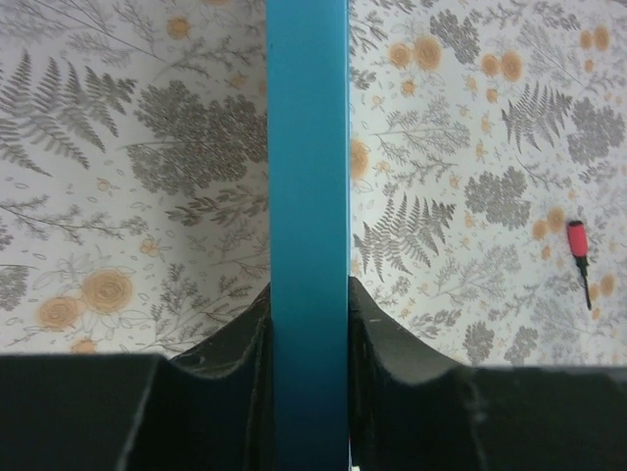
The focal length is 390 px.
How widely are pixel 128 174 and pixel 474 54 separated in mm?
446

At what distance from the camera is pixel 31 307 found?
320 mm

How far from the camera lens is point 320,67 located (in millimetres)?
82

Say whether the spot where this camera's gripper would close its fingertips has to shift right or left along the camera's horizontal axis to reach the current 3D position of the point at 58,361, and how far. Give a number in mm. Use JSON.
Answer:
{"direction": "left", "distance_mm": 21}

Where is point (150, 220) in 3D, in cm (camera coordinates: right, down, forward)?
(-15.6, -1.5, 35.4)

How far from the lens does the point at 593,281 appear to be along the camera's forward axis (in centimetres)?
63.5

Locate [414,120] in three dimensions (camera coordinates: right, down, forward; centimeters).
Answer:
(11.7, -14.2, 46.8)

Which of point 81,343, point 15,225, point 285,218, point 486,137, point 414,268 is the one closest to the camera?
point 285,218

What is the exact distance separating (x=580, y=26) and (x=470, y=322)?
48.3cm

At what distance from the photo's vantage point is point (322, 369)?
0.095m

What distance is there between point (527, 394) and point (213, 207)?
1.206 feet

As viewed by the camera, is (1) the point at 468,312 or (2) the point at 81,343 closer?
(2) the point at 81,343

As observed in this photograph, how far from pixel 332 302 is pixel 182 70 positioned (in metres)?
0.343

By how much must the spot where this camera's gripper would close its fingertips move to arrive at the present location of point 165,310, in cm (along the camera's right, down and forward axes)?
(-14.5, 5.1, 21.4)

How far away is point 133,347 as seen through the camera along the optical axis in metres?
0.354

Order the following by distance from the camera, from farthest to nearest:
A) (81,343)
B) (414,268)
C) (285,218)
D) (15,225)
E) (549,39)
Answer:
(549,39)
(414,268)
(81,343)
(15,225)
(285,218)

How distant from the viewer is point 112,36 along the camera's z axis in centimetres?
33.2

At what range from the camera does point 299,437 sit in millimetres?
99

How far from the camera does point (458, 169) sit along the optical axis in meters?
0.500

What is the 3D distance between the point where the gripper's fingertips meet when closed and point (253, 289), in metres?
0.260

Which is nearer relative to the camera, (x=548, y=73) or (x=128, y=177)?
(x=128, y=177)

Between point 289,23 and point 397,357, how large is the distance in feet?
0.238

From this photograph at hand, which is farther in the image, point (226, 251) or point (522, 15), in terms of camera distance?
point (522, 15)

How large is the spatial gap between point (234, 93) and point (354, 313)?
0.331 m

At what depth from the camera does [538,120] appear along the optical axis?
0.557m

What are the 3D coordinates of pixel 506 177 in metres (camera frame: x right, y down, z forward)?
(0.264, -0.084, 0.537)

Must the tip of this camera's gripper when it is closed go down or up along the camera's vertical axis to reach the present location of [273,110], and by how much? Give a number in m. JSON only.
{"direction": "up", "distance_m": 0.047}
